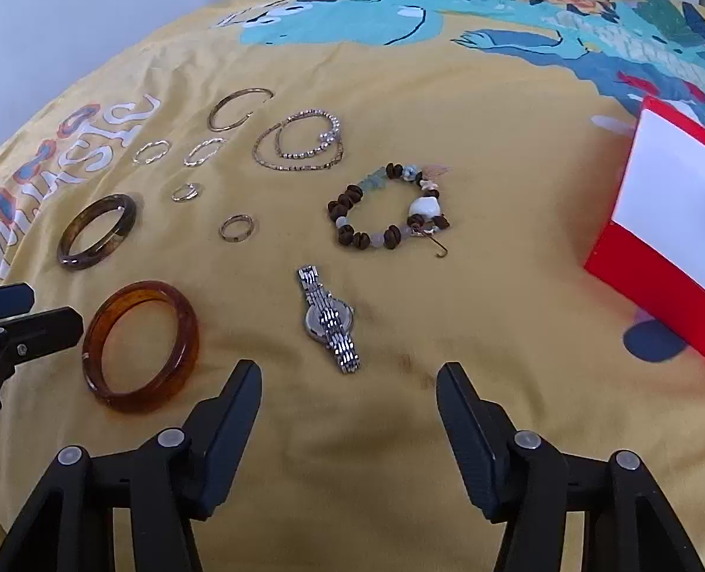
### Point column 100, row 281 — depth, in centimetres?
19.4cm

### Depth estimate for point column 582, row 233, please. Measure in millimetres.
180mm

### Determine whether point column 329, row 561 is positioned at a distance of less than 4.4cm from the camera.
Nope

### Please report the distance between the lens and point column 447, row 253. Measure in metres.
0.183m

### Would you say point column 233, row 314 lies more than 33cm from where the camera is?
Nope

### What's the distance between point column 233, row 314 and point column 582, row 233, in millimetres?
198mm

